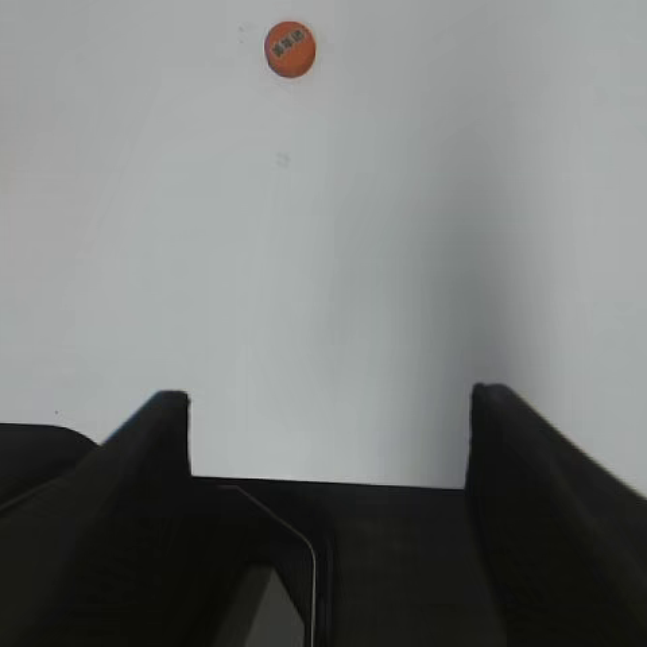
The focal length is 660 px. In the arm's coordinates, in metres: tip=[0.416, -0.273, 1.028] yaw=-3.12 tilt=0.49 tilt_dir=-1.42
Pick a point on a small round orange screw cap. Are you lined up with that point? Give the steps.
Small round orange screw cap: pixel (290, 46)
Spot straight below the gripper: (354, 369)
Offset right in the image ≈ -0.033 m
Offset up in the image ≈ 0.181 m
Image right, in the arm's axes = (cos(yaw), sin(yaw)) = (cos(-3.12), sin(-3.12)) = (-1.000, -0.022)
Image up, in the arm's axes = (-sin(yaw), cos(yaw)) = (0.022, -1.000)
Move = offset right × image right + offset up × image up = -0.033 × (-1.000, -0.022) + 0.181 × (0.022, -1.000) = (0.037, -0.180) m
Goal = tip + move = (0.416, -0.273) + (0.037, -0.180) = (0.453, -0.453) m
Length of the move = √(0.037² + (-0.180)²) = 0.184 m
Lined up (within 0.02 m)? 0.184 ≥ 0.02, so no
